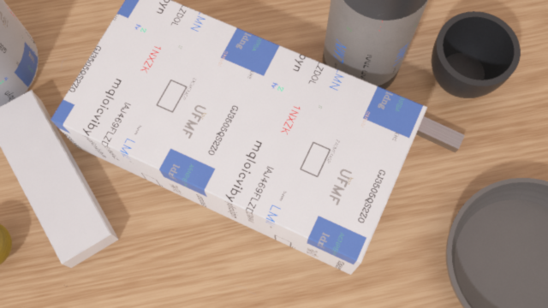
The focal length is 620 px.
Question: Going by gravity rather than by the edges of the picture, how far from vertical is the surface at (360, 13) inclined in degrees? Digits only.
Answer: 1

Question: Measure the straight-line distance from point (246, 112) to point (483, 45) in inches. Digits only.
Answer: 6.9

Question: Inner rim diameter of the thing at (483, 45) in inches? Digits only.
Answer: 1.8

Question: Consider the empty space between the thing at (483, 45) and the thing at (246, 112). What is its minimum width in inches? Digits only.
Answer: 1.3

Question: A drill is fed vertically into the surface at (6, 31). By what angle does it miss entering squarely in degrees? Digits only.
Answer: 90

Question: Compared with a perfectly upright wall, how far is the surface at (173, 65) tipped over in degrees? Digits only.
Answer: 90

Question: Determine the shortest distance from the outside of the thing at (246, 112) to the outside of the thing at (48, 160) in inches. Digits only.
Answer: 0.2

